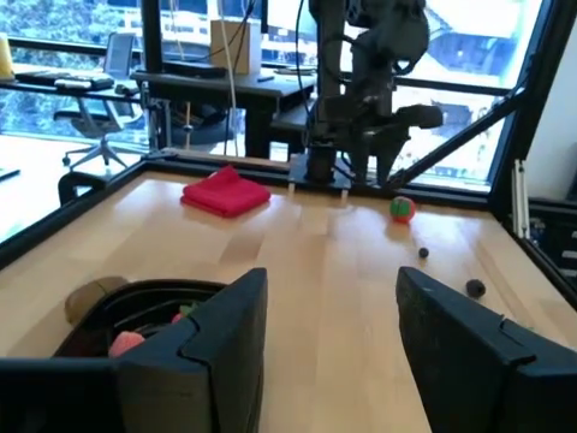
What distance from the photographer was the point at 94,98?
187.8 cm

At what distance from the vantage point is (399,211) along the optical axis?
677mm

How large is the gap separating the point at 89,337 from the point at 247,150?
857mm

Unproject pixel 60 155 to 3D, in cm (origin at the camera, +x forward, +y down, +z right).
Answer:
(313.4, -48.3, -181.2)

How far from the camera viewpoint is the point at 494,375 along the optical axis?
6.1 cm

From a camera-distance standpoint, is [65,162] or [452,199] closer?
[452,199]

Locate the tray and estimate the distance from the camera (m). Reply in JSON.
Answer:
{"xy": [128, 325], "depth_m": 0.376}

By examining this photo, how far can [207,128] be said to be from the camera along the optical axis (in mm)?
2639

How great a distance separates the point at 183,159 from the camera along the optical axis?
858 mm

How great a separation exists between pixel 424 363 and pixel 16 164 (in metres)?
3.476

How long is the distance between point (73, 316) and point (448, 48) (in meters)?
3.256

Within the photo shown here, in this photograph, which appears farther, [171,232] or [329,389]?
[171,232]

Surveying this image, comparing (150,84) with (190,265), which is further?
(150,84)

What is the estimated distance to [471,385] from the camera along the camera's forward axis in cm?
6.7

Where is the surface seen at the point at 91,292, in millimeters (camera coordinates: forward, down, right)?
(381, 74, -191)

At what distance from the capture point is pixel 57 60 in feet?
10.151

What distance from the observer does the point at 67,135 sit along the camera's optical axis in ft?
10.938

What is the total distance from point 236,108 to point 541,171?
2.731 meters
